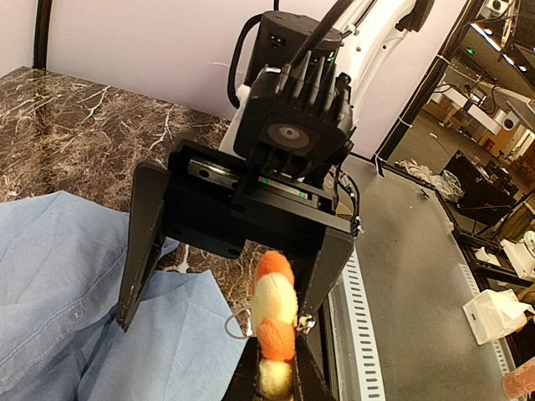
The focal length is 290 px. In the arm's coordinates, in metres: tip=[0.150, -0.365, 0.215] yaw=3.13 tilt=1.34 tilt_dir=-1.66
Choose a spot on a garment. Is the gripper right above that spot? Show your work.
Garment: at (47, 290)
Spot straight below the gripper: (269, 351)
Error right in the picture: about -0.121 m
Error up in the picture: about 0.036 m
Picture right, in the arm's axes = (cos(yaw), sin(yaw)) = (cos(3.13), sin(3.13)) = (-1.000, 0.012)
Picture up, in the arm's axes = (-sin(yaw), cos(yaw)) = (-0.012, -1.000)
Move = error right * picture right + error up * picture up = -0.121 * (-1.000, 0.012) + 0.036 * (-0.012, -1.000) = (0.121, -0.037) m
Target = tip + move = (0.150, -0.365) + (0.121, -0.037) = (0.271, -0.402) m
Distance to move = sqrt(0.121^2 + (-0.037)^2) = 0.127 m
Lined up (within 0.02 m)? 0.127 >= 0.02, so no
